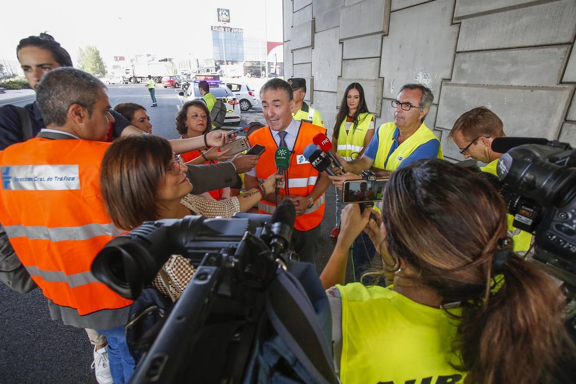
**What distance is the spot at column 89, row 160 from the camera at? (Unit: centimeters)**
115.9

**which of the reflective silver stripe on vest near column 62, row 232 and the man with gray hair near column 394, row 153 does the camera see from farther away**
man with gray hair

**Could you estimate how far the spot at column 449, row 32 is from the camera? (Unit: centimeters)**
325.1

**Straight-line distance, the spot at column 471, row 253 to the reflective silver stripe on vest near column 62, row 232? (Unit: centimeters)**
130.1

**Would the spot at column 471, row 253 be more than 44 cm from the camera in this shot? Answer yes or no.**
Yes

